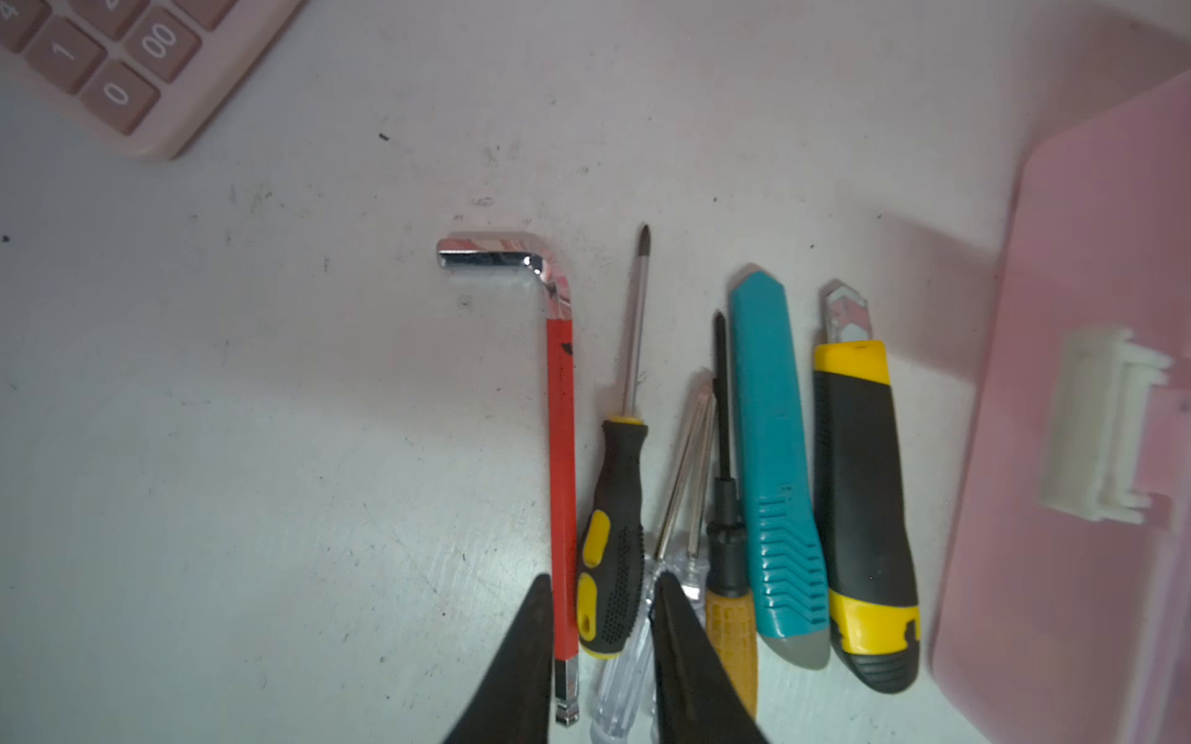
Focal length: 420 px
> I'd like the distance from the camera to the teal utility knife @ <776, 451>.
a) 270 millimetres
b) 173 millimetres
b)
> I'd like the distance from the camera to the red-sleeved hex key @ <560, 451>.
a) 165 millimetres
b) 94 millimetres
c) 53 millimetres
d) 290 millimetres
a)
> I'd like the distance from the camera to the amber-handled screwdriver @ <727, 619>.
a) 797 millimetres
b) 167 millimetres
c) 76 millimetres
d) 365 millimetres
b)
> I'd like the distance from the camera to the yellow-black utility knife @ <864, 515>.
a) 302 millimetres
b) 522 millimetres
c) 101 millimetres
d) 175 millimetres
d)
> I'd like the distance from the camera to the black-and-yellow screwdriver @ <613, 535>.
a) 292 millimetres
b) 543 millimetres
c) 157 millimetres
c)
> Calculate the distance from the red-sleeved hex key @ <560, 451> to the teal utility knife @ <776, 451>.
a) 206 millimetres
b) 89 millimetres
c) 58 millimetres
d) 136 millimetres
b)
